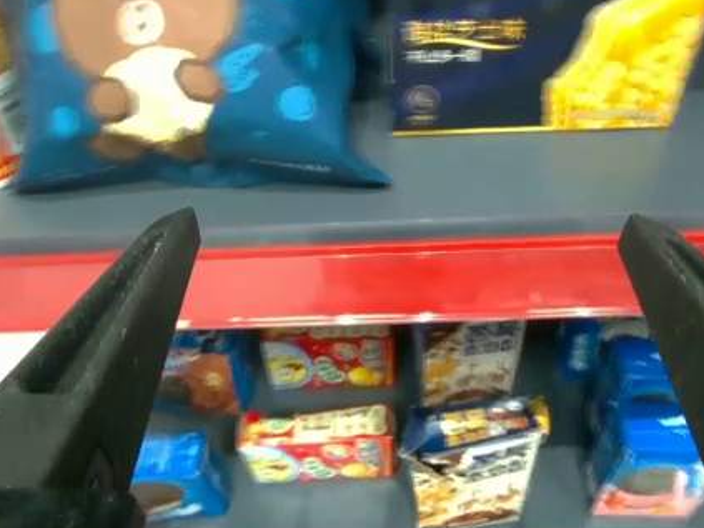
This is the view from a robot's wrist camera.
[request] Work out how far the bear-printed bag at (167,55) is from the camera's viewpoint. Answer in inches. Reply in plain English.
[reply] The distance from the camera to the bear-printed bag at (167,55) is 8.7 inches.
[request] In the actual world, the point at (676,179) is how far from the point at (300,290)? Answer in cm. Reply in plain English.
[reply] Straight-line distance, the point at (676,179) to the point at (300,290): 19.2 centimetres.
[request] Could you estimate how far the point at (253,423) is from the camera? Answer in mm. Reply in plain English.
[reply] The estimated depth of the point at (253,423) from the camera is 502 millimetres.
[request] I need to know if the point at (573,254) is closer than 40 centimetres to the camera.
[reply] Yes.
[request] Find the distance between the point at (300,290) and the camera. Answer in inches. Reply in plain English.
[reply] Relative to the camera, the point at (300,290) sits at a depth of 9.6 inches.
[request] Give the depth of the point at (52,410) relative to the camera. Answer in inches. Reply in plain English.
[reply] From the lens, the point at (52,410) is about 2.9 inches away.
